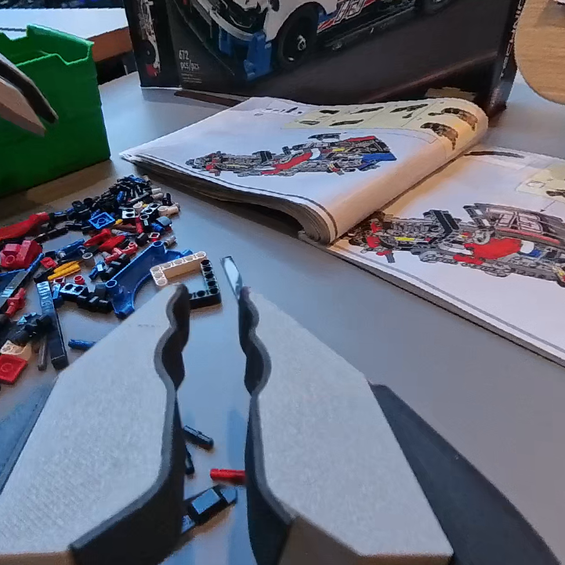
> Any idea how far the surface at (158, 473) is from the surface at (511, 354) (millimetres)?
approximately 218 millimetres
> Any idea how far the surface at (504, 183) is from the surface at (364, 36) (millimetres)?
approximately 215 millimetres
> Any idea how far the surface at (289, 365) is from the surface at (340, 130) (millimetres)?
approximately 359 millimetres
> Which is closer to where the photo was taken from, the surface at (511, 354) or the surface at (289, 365)?
the surface at (289, 365)
> Is the surface at (158, 473) less than 40 millimetres away from where the picture was taken?
no
> What's nearer the camera in this picture, the surface at (364, 36) or the surface at (504, 183)?
the surface at (504, 183)
> I wonder if the surface at (299, 10) is further away from the camera than the surface at (340, 130).
yes
